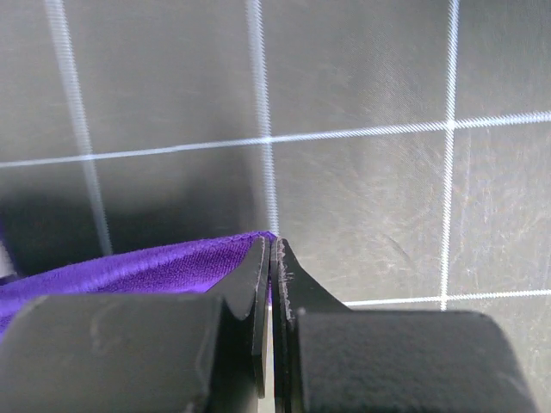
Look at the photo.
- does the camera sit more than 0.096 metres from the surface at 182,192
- Yes.
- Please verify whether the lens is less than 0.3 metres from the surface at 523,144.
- Yes.
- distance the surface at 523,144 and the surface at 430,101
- Approx. 0.060 metres.
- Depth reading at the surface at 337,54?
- Approx. 0.183 metres.
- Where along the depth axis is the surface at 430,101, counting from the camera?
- Approx. 0.187 metres.
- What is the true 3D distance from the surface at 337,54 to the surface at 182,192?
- Approx. 0.119 metres.
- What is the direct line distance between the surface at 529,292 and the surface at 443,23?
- Approx. 0.171 metres.
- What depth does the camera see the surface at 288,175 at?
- Approx. 0.201 metres.
